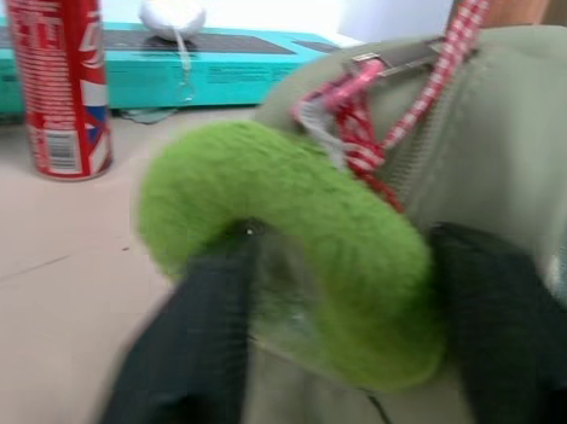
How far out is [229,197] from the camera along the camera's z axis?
0.098m

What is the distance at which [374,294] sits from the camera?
9.1cm

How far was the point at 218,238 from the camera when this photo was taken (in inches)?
4.02

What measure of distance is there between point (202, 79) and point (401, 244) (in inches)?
15.93

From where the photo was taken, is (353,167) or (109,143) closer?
(353,167)

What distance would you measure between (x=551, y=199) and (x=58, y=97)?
30.6 centimetres

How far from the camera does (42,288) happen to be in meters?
0.250

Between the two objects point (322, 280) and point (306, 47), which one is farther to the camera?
point (306, 47)

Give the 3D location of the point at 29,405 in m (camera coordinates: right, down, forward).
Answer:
(-0.099, 0.076, 0.190)

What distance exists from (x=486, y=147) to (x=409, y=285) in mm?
34

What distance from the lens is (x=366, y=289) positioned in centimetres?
9.1

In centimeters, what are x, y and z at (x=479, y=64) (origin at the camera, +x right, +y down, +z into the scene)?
(4.3, -3.3, 10.5)

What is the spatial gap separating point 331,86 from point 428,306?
0.052 metres

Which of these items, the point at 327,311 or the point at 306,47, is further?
the point at 306,47

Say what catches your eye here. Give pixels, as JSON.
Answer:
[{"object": "green plush keychain", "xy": [278, 233]}]

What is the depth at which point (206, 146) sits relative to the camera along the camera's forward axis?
99 millimetres

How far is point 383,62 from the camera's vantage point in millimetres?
110

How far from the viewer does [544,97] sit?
10.5 centimetres
